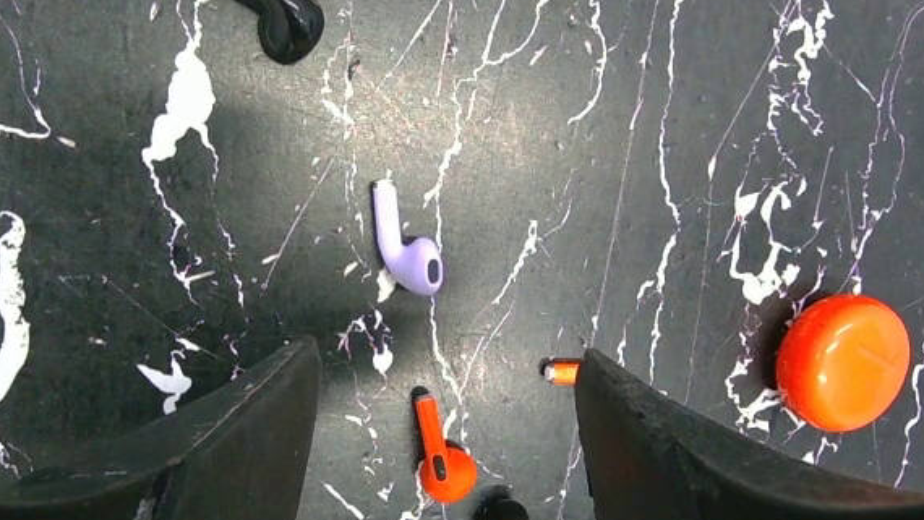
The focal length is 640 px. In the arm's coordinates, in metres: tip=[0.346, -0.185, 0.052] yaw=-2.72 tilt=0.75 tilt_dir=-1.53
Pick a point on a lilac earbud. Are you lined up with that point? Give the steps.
Lilac earbud: pixel (415, 264)
Where the gripper would land, going straight down: (404, 320)
Gap right in the picture ≈ 0.000 m
Gap up in the picture ≈ 0.019 m
Picture right, in the arm's axes = (cos(yaw), sin(yaw)) = (cos(-2.72), sin(-2.72)) = (-0.912, -0.409)
Picture up, in the arm's axes = (-sin(yaw), cos(yaw)) = (0.409, -0.912)
Move = gap right · picture right + gap up · picture up = 0.000 · (-0.912, -0.409) + 0.019 · (0.409, -0.912) = (0.008, -0.017) m
Target = tip + move = (0.346, -0.185) + (0.008, -0.017) = (0.354, -0.202) m
Length of the move = √(0.008² + (-0.017)²) = 0.019 m
Lined up (within 0.02 m)? 0.019 < 0.02, so yes
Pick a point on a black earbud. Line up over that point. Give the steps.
Black earbud: pixel (289, 13)
Where the gripper would land, going straight down: (404, 320)
Gap right in the picture ≈ -0.030 m
Gap up in the picture ≈ 0.079 m
Picture right, in the arm's axes = (cos(yaw), sin(yaw)) = (cos(-2.72), sin(-2.72)) = (-0.912, -0.409)
Picture up, in the arm's axes = (-sin(yaw), cos(yaw)) = (0.409, -0.912)
Move = gap right · picture right + gap up · picture up = -0.030 · (-0.912, -0.409) + 0.079 · (0.409, -0.912) = (0.060, -0.060) m
Target = tip + move = (0.346, -0.185) + (0.060, -0.060) = (0.406, -0.245) m
Length of the move = √(0.060² + (-0.060)²) = 0.085 m
Lined up before the move (within 0.02 m)? 0.085 ≥ 0.02, so no
